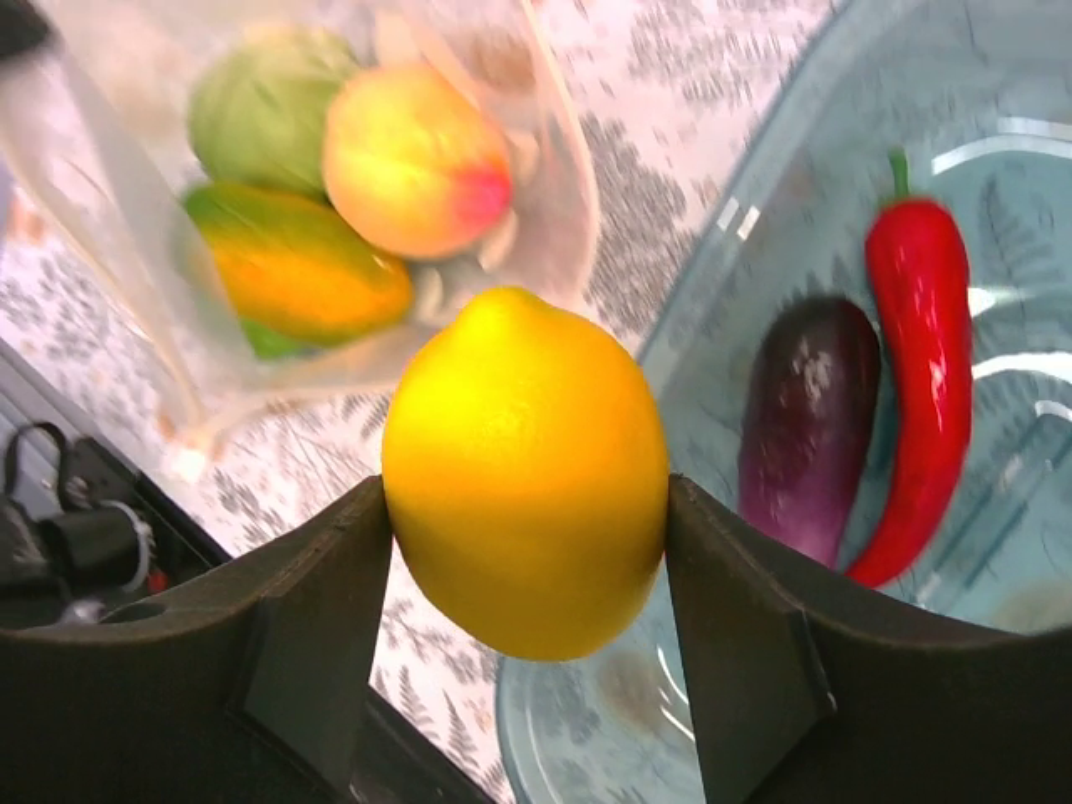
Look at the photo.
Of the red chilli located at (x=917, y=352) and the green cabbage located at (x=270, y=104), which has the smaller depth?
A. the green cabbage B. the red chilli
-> B
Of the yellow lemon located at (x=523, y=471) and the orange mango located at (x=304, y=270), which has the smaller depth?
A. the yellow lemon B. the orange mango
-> A
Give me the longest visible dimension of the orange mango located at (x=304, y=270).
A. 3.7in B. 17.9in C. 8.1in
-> A
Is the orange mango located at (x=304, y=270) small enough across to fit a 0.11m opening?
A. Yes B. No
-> A
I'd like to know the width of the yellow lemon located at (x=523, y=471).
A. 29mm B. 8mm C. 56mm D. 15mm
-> C
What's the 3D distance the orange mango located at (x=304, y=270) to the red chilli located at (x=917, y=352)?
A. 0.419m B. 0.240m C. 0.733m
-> B
